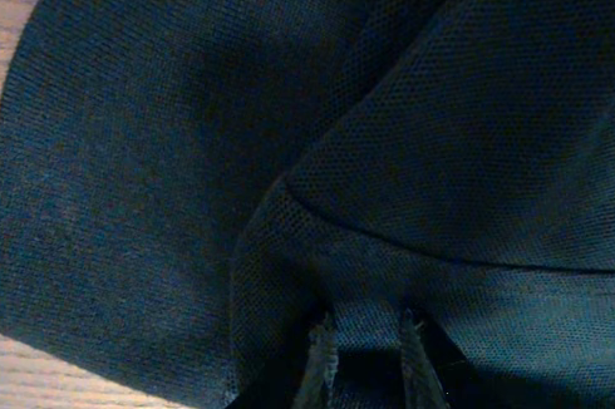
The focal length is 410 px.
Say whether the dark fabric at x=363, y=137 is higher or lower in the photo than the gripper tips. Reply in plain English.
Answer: In the photo, the dark fabric at x=363, y=137 appears higher than the gripper tips.
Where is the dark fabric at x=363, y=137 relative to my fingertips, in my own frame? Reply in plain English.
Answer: About 0.000 m to the left, 0.043 m up and 0.012 m forward.
